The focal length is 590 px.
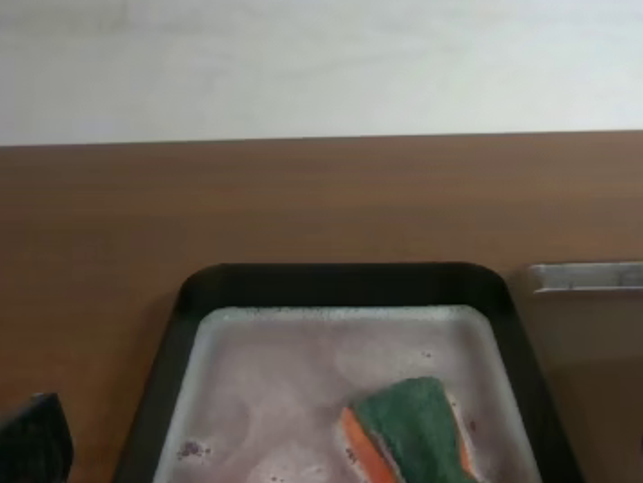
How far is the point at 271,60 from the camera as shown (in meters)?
0.575

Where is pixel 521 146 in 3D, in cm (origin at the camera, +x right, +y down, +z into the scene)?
(21.0, -9.9, 59.5)

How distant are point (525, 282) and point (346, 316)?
12.7 centimetres

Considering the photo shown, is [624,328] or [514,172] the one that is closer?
[624,328]

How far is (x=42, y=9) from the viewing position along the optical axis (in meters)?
0.544

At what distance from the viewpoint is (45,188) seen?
0.530 m

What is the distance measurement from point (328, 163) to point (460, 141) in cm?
14.8

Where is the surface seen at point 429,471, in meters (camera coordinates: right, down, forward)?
(0.046, 0.097, 0.250)

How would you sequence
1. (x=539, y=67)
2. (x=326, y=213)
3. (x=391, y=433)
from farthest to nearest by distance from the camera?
(x=539, y=67), (x=326, y=213), (x=391, y=433)

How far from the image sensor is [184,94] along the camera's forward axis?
0.591 m

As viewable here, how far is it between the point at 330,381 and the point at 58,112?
44.0cm

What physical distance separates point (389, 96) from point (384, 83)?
0.015 meters

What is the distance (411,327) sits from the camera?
344 millimetres

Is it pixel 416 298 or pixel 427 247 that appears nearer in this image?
pixel 416 298

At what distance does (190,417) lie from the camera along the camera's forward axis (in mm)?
295

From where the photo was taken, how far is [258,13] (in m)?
0.550

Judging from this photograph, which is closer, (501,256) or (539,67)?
(501,256)

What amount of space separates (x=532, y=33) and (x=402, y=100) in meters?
0.147

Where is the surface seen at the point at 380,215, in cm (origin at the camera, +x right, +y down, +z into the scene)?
(5.0, -2.2, 48.1)

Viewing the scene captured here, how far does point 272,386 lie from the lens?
31.1 centimetres

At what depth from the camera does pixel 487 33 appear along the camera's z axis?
568 millimetres

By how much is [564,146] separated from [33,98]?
1.774ft

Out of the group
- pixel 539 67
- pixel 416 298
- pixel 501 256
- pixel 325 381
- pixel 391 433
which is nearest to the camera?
pixel 391 433
